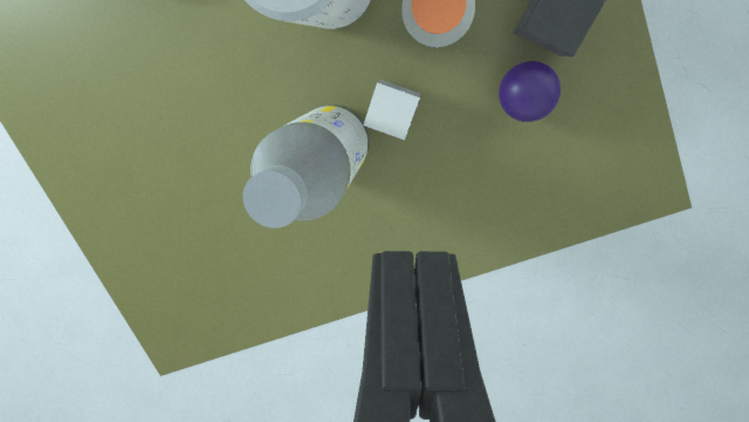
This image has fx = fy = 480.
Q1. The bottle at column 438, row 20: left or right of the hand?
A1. Right

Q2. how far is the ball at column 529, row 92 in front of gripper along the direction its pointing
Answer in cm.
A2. Roughly 20.6 cm

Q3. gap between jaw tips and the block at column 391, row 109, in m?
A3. Roughly 0.242 m

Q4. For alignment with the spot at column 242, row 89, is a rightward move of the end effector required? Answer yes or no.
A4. No

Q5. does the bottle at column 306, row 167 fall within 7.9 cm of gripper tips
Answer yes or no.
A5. No

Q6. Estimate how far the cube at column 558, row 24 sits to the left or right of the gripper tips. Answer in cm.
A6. Right by 11.0 cm

